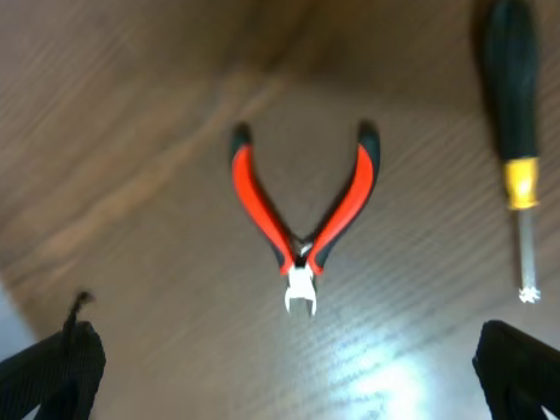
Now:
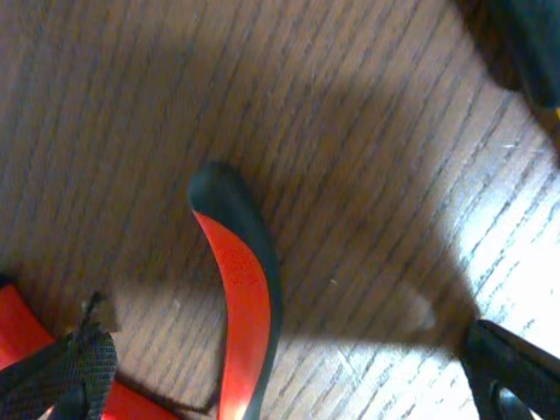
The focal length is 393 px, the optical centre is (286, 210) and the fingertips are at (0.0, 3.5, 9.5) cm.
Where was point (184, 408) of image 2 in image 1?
[294, 237]
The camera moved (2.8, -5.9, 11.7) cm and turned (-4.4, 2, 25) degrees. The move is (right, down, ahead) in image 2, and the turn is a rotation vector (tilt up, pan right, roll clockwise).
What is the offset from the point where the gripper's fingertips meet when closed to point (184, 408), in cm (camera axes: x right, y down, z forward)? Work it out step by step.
Same point in image 1: (294, 237)
Lens distortion: small
Corrected for the turn = (294, 237) rotated by (4.4, -2, -25) degrees = (285, 205)
Parallax in y = 205 − 408 = -203 px
Pixels from centre = 205 − 210 = -5 px
Depth = (focal length × move down − pixels from centre × move ahead) / parallax = (393 × (-5.9) − (-5) × 11.7) / (-203) = (-2318.7 − (-58.5)) / (-203) = -2260.2 / (-203) = 11.1 cm
Right of the camera = (x − centre x) × depth / focal length = (184 − 286) × 11.1 / 393 = -2.9 cm
Down from the camera = (y − centre y) × depth / focal length = (408 − 210) × 11.1 / 393 = 5.6 cm
Offset = (right, down, depth) − fingertips = (-2.9, 5.6, 11.1) − (0.0, 3.5, 9.5) = (-2.9, 2.1, 1.6) cm
Between the fingers? no
